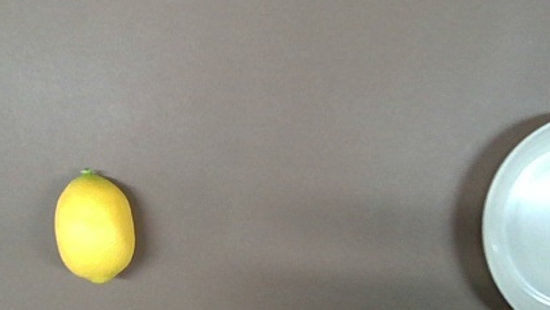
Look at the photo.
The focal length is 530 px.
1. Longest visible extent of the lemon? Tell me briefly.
Maybe 3.5 inches.
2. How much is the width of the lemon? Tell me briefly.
About 2.4 inches.
